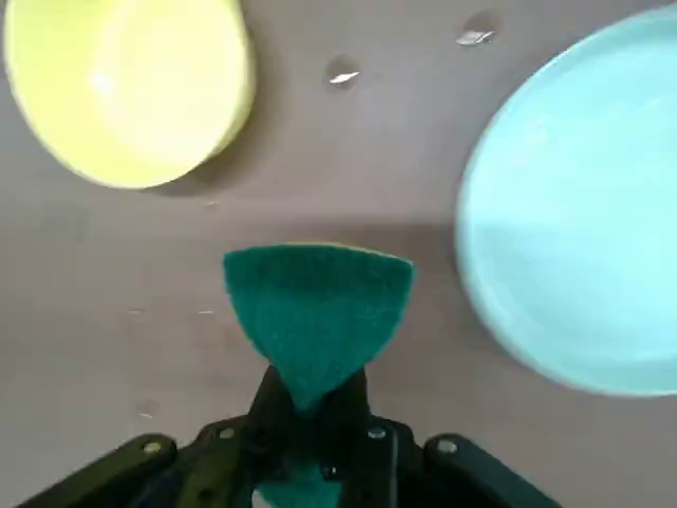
<question>what depth is point (x=597, y=406) at
Reply in plain English.</question>
<answer>The depth is 0.238 m.</answer>
<question>How far back from the lens is the sponge seen at (x=316, y=307)? Reply in plain English.</question>
<answer>Close to 0.132 m.</answer>
<question>Distance from the yellow dish seen at (x=128, y=86) to the mint plate seen at (x=582, y=211)? Reply in plain English.</question>
<answer>Looks like 0.260 m.</answer>
<question>Find the depth of the yellow dish seen at (x=128, y=86). Reply in plain English.</question>
<answer>I'd estimate 0.232 m.</answer>
<question>which one is more distant point (x=622, y=492) or point (x=24, y=32)
Reply in plain English.</question>
<answer>The more distant is point (x=622, y=492).</answer>
<question>Q: distance between point (x=559, y=266) and the sponge seen at (x=316, y=307)? Reply in plain English.</question>
<answer>That's roughly 0.155 m.</answer>
